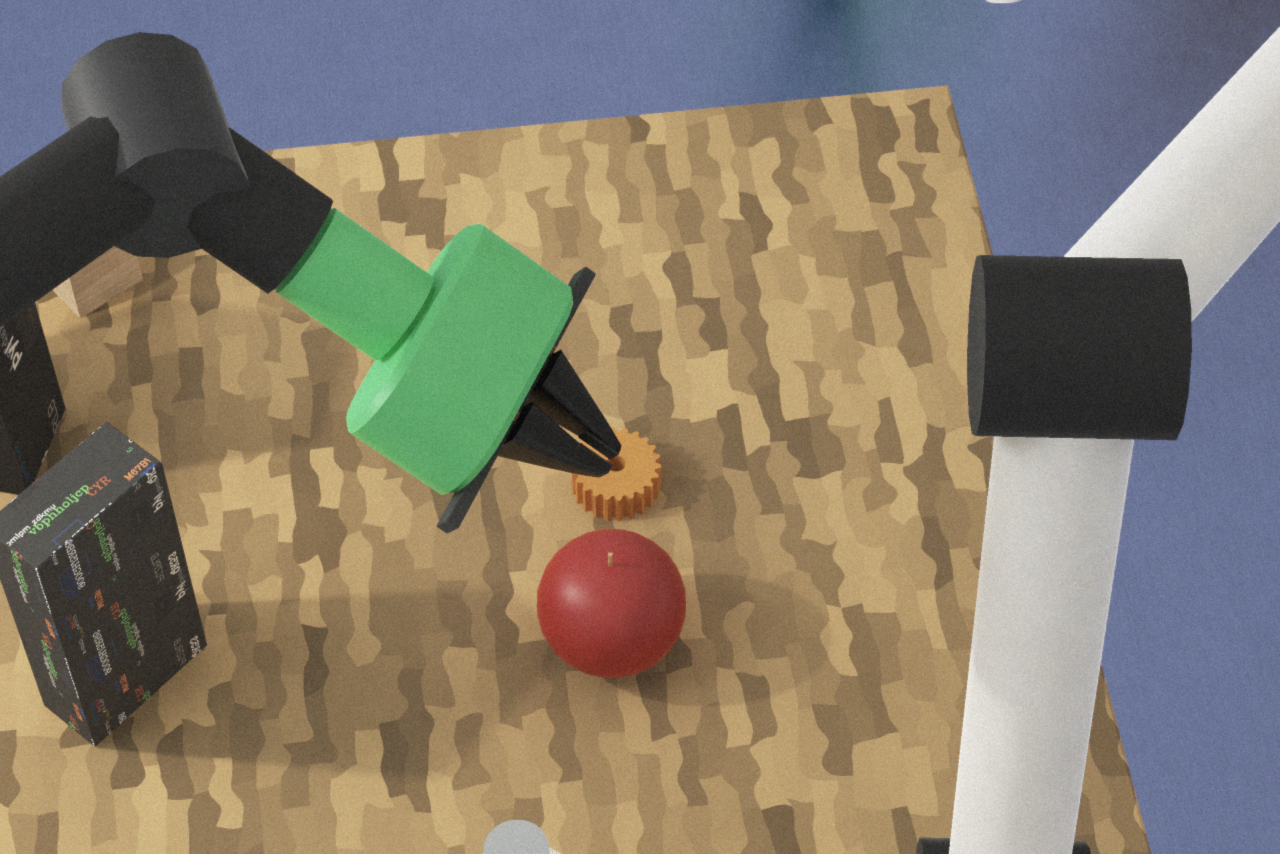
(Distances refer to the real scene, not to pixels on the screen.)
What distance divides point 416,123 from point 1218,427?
0.871 metres

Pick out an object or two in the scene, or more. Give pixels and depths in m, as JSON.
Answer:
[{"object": "gear", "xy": [623, 480], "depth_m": 1.565}]

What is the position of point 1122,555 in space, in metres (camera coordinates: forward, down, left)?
(2.501, 0.117, -0.441)

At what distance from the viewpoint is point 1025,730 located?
1173mm

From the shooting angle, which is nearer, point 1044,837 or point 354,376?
point 1044,837

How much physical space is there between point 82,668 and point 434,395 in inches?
16.73

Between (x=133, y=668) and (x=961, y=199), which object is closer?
(x=133, y=668)

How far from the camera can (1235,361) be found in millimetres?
2634

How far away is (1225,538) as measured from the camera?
2.511 metres

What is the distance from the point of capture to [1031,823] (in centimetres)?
120.9

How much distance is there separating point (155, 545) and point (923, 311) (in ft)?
1.659

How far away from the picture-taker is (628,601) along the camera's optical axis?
1457 mm

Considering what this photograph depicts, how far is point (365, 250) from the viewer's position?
109.5 cm

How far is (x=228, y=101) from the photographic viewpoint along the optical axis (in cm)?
284.6

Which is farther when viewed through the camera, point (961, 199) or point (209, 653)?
point (961, 199)

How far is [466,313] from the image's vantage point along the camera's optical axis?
110.2 centimetres

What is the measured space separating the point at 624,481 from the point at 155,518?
0.941 feet

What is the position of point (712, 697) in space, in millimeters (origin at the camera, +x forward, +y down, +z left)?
(1503, 148, -40)
